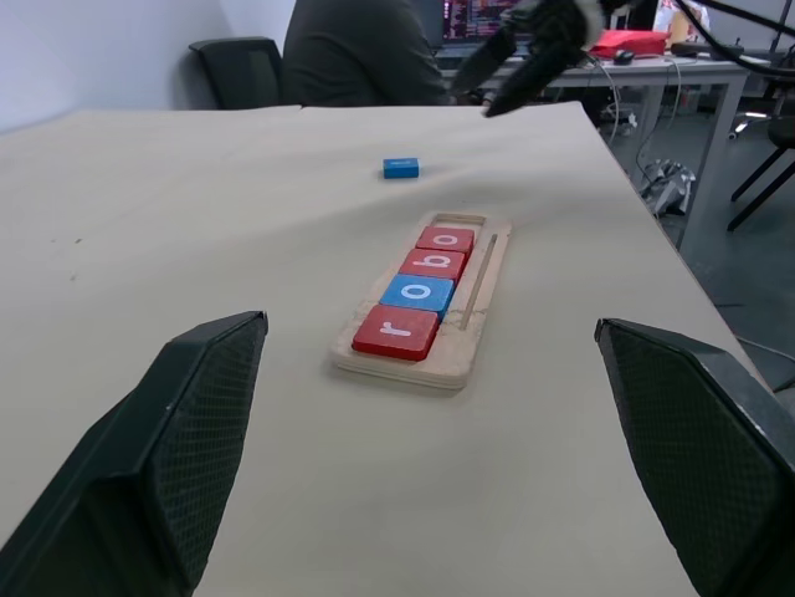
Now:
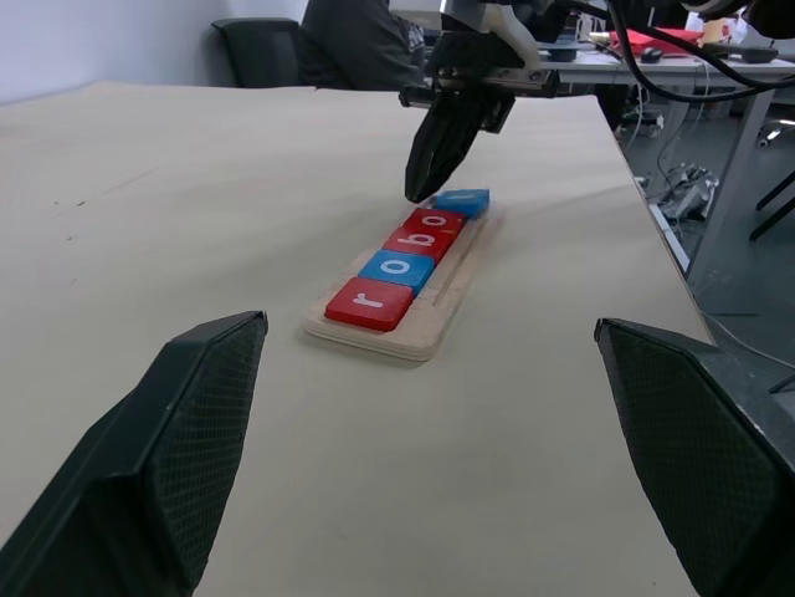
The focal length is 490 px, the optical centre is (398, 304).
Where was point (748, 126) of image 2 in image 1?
[720, 121]
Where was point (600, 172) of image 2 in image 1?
[595, 176]
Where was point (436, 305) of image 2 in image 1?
[463, 329]
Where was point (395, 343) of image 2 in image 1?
[428, 373]
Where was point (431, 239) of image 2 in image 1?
[446, 260]
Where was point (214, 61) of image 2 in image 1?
[193, 84]
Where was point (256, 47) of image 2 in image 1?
[234, 68]
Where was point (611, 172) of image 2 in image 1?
[606, 175]
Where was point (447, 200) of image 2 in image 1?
moved
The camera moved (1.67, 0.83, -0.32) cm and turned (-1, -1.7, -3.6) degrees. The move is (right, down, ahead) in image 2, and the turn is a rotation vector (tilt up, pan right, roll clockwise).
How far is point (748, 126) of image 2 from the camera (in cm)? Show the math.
Same point in image 1: (720, 121)
Lens distortion: small
Corrected for the turn = (720, 121) rotated by (1, 1.7, 3.6) degrees = (755, 129)
Parallax in x = 755 − 748 = 7 px, too small to triangulate
Depth ≈ 110.4 cm
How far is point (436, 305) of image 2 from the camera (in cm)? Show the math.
Same point in image 1: (463, 329)
Lens distortion: small
Corrected for the turn = (463, 329) rotated by (1, 1.7, 3.6) degrees = (476, 325)
Parallax in x = 476 − 436 = 40 px
Pixels from centre = 476 − 398 = 78 px
Depth = (focal length × move right − pixels from centre × move ahead) / parallax = (490 × 1.67 − 78 × (-0.32)) / 40 = (818.3 − (-24.96)) / 40 = 843.26 / 40 = 21.1 cm
